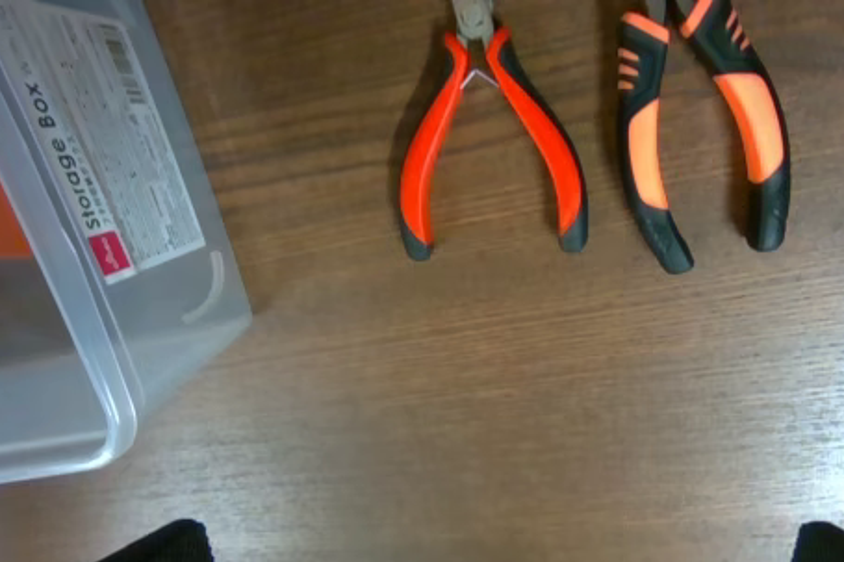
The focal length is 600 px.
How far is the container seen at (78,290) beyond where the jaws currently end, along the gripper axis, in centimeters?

8.4 centimeters.

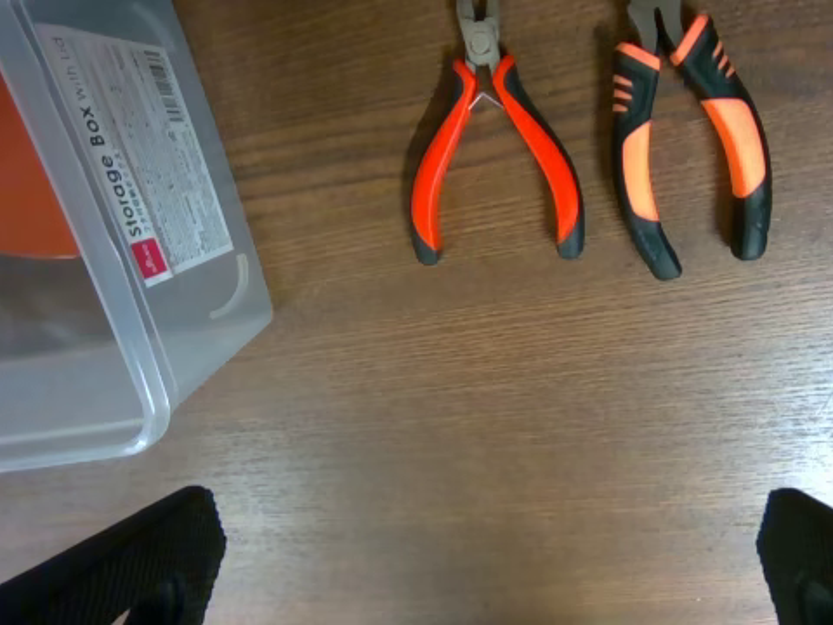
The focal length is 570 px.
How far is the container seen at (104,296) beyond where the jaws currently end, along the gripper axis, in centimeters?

8.4 centimeters.

